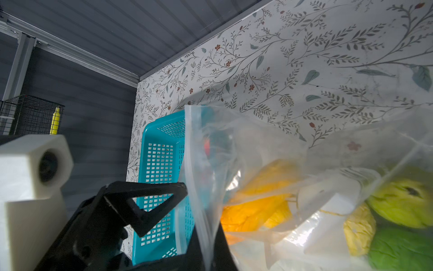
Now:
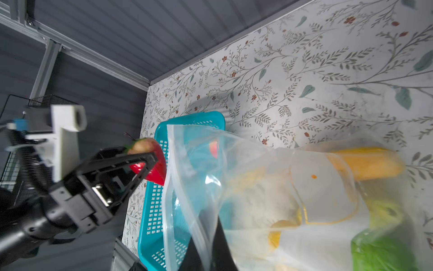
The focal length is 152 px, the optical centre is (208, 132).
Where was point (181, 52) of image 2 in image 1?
[170, 43]
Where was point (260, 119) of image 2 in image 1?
[260, 111]
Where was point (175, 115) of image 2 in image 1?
[168, 111]
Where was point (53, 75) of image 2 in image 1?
[29, 73]
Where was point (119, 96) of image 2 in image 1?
[106, 94]
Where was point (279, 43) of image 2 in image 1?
[278, 26]
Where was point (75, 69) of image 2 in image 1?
[55, 66]
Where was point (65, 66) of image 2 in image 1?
[42, 63]
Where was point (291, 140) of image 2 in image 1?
[295, 132]
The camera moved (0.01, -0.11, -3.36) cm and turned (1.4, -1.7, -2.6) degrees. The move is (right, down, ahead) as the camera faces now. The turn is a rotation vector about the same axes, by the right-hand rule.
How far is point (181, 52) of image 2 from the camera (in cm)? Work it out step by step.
Match in image 1: (170, 43)
Lens distortion: small, but non-square pixels can throw off triangulation
Depth ~ 62.2 cm
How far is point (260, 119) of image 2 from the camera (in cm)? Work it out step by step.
Match in image 1: (260, 111)
Lens distortion: small
Corrected for the turn = (260, 111) rotated by (-1.4, 1.7, 2.6) degrees = (266, 117)
Disparity in x = 266 - 260 = 6 px, too small to triangulate
Depth ~ 37.3 cm
